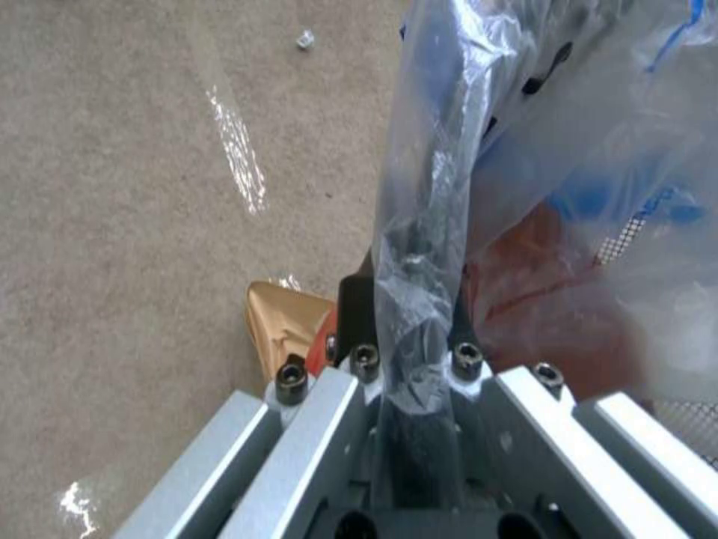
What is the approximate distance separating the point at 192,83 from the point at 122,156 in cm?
14.5

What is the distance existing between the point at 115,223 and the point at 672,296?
54.8cm

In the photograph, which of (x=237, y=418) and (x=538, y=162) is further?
(x=538, y=162)

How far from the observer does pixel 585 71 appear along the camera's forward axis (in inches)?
5.51

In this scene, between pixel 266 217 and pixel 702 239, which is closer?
pixel 702 239

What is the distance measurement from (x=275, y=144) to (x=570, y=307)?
1.638 feet

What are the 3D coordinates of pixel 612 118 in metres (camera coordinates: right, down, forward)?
(0.106, -0.048, 0.153)

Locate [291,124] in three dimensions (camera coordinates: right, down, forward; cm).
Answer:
(-11.7, -18.4, 61.8)

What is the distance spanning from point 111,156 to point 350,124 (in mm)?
375

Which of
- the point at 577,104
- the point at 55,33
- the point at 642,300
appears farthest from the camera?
the point at 55,33

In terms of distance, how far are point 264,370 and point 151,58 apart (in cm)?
41.9

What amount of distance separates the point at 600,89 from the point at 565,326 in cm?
9.4

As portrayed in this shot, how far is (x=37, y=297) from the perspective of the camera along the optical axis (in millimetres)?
406

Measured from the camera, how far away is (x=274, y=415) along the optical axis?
8.5 cm

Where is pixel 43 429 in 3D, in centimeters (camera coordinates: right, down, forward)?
(-32.7, 12.3, 37.1)

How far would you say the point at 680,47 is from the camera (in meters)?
0.137

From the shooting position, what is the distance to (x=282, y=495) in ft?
0.204

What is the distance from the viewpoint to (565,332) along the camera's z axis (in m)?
0.197

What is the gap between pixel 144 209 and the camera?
481mm

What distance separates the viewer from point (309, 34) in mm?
704

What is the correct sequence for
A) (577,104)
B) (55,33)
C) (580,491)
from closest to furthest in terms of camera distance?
(580,491)
(577,104)
(55,33)

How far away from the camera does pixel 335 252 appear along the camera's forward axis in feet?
1.863
